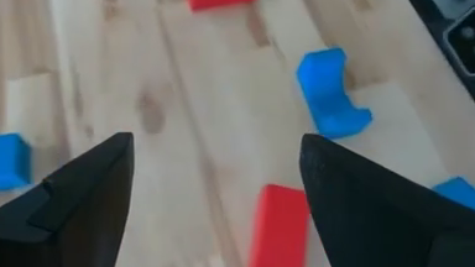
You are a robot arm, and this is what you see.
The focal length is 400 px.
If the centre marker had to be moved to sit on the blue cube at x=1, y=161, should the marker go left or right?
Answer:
left
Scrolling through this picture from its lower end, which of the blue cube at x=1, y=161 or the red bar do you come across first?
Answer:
the red bar
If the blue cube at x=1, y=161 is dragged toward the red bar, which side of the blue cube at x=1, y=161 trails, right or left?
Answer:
left
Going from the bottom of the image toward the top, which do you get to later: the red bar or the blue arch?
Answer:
the blue arch
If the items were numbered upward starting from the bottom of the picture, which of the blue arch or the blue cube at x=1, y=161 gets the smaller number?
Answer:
the blue cube
